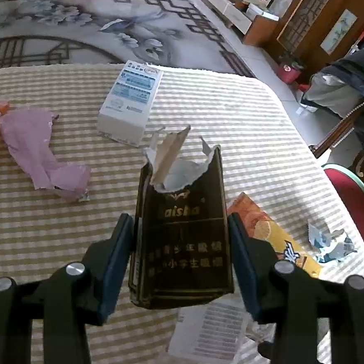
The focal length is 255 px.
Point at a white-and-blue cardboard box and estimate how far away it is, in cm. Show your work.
Position in the image: (129, 103)
Edges: (107, 95), (151, 108)
Size in pixels = sqrt((151 - 107)^2 + (108 - 95)^2) = 46 px
True size ≈ 5.1 cm
Depth = focal length * true size / size in pixels = 255 * 5.1 / 46 = 28.3 cm
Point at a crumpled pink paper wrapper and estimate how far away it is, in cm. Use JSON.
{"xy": [38, 152], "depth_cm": 19.1}
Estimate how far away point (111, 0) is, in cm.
50.4
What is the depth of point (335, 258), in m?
0.250
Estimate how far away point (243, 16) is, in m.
2.340
